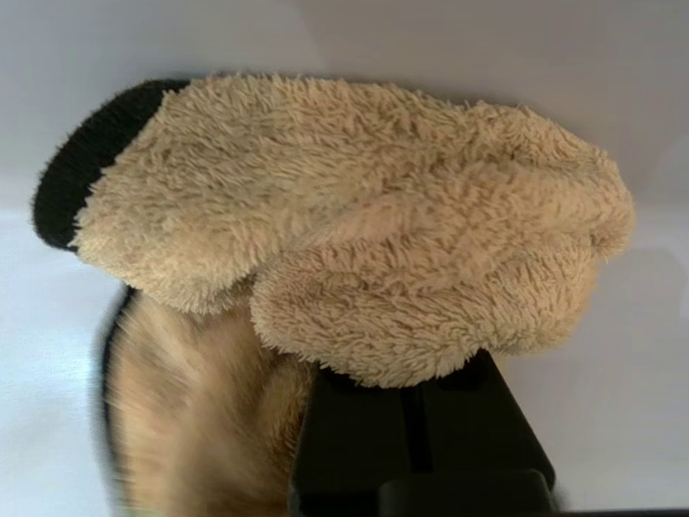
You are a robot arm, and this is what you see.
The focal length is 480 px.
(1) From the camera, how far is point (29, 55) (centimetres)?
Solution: 11.1cm
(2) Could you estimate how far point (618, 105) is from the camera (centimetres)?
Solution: 10.6cm
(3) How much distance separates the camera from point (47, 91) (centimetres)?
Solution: 11.8cm
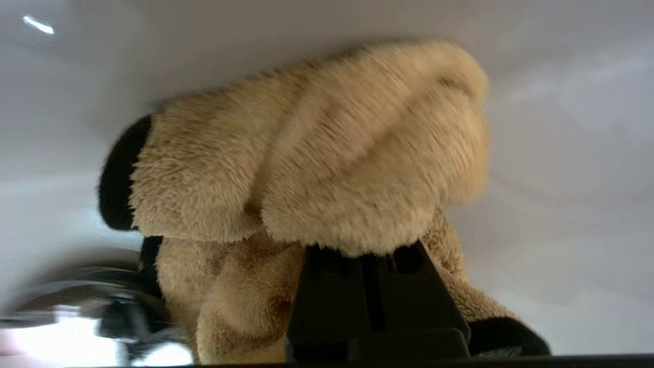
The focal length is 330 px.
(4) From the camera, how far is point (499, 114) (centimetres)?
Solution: 13.2cm
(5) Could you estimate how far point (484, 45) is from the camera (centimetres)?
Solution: 11.9cm
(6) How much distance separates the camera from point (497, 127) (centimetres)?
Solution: 13.4cm
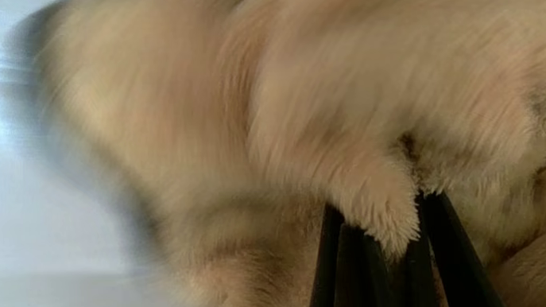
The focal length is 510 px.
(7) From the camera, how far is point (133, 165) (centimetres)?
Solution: 13.0cm
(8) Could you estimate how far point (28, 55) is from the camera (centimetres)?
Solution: 14.0cm
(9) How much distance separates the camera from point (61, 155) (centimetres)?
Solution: 14.6cm
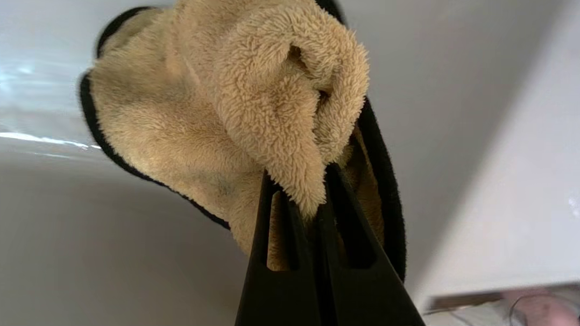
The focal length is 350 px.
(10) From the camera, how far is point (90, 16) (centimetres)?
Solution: 18.4cm
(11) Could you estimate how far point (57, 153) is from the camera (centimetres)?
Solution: 21.0cm
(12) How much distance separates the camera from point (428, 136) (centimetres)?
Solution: 23.8cm
